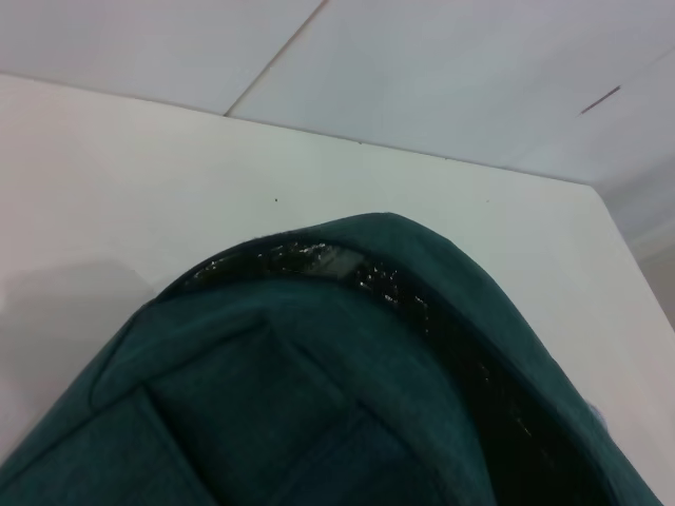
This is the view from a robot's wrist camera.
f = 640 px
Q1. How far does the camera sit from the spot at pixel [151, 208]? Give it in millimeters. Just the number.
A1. 376

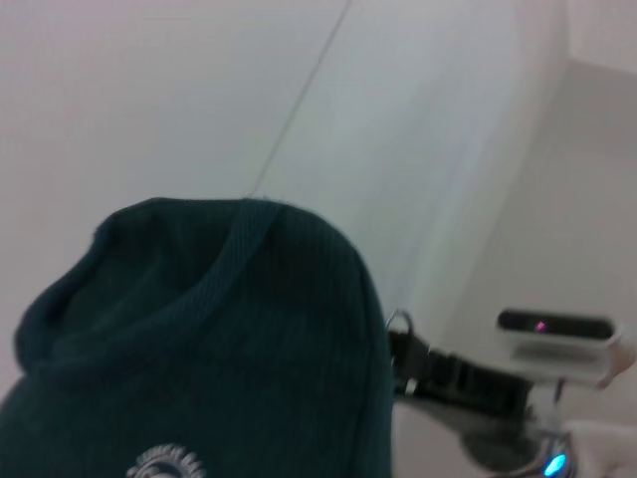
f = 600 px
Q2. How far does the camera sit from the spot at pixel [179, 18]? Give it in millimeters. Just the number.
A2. 536

